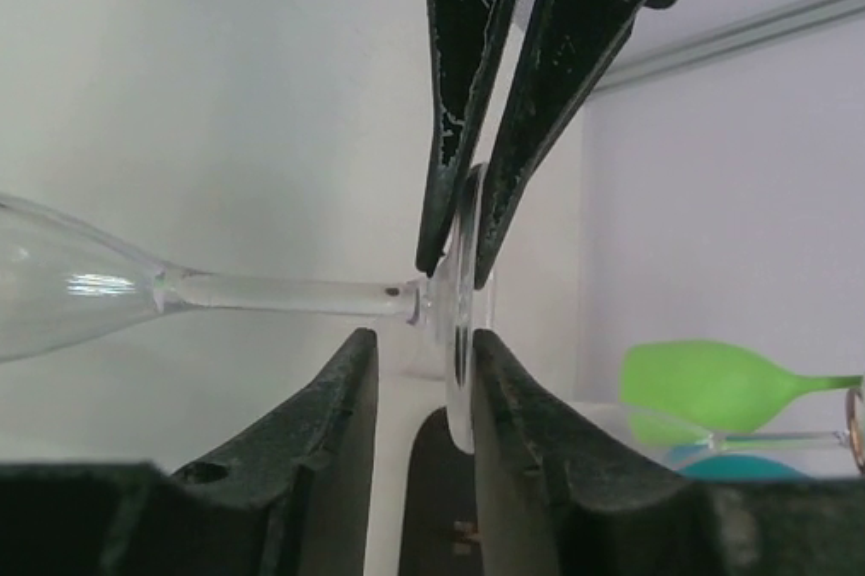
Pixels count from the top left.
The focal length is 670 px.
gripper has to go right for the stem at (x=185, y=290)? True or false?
false
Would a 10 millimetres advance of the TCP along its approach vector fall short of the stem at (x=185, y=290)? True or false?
true
